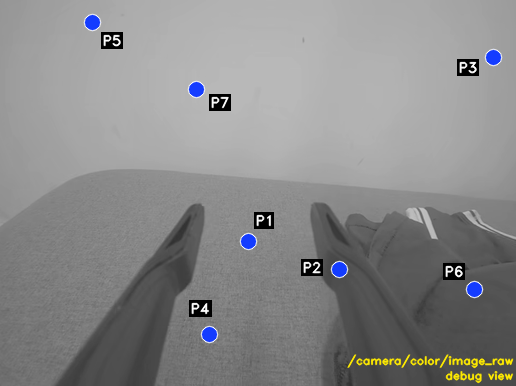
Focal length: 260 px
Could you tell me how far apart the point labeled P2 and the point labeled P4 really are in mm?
160
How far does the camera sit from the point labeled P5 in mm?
480
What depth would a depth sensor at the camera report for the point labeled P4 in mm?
200
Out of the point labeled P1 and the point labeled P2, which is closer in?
point labeled P2
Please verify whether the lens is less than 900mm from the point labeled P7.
yes
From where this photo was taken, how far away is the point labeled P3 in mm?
527
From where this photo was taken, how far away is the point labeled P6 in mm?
214
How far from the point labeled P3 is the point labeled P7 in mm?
632
